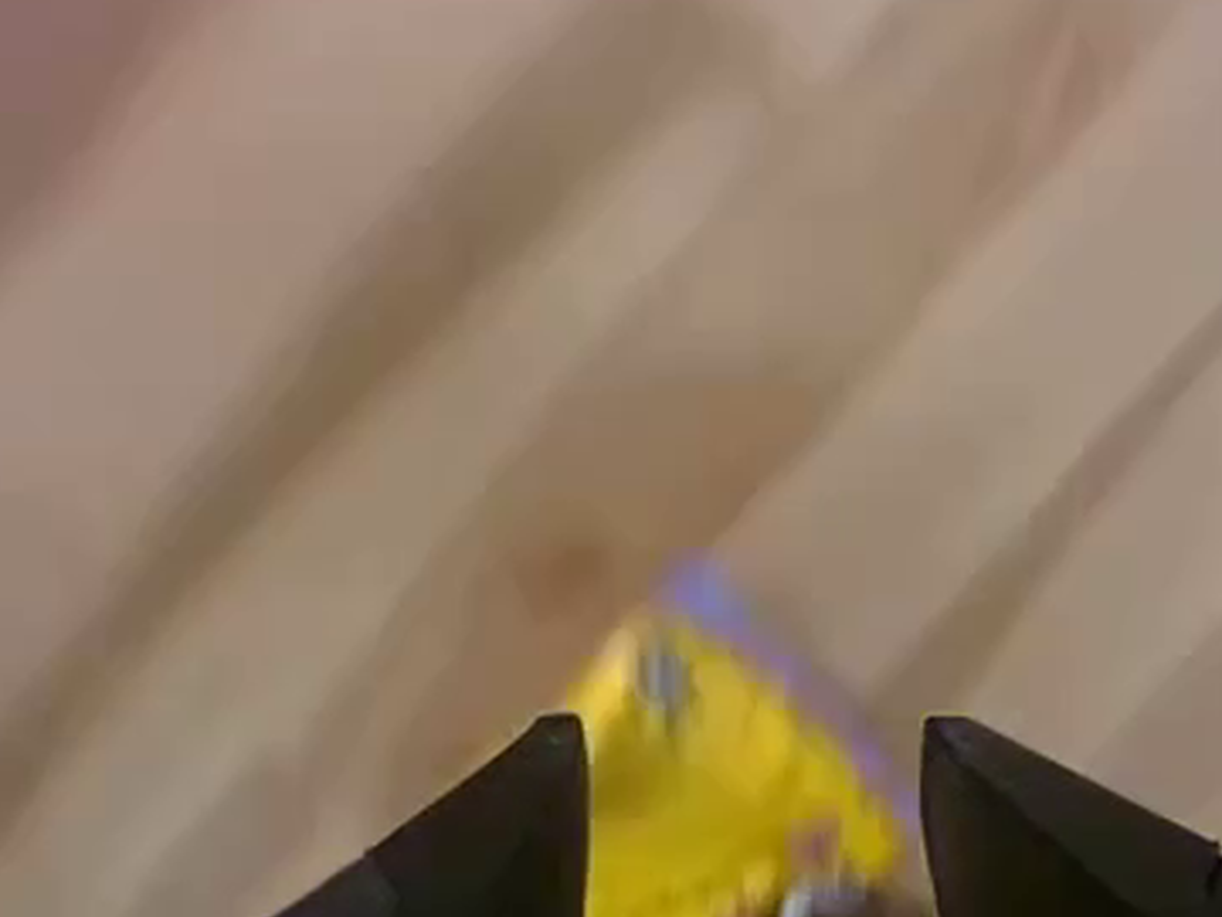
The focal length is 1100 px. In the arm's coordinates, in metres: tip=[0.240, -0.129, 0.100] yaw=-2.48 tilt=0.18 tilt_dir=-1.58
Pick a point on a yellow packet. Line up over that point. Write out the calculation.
Yellow packet: at (700, 813)
Spot straight below the gripper: (649, 549)
Error right in the picture ≈ 0.010 m
Error up in the picture ≈ -0.054 m
Picture right, in the arm's axes = (cos(yaw), sin(yaw)) = (cos(-2.48), sin(-2.48)) = (-0.789, -0.614)
Picture up, in the arm's axes = (-sin(yaw), cos(yaw)) = (0.614, -0.789)
Move = error right · picture right + error up · picture up = 0.010 · (-0.789, -0.614) + (-0.054) · (0.614, -0.789) = (-0.041, 0.036) m
New position = tip + move = (0.240, -0.129) + (-0.041, 0.036) = (0.199, -0.093) m
Distance to move = √((-0.041)² + 0.036²) = 0.055 m
Lined up already (within 0.02 m)? 0.055 ≥ 0.02, so no
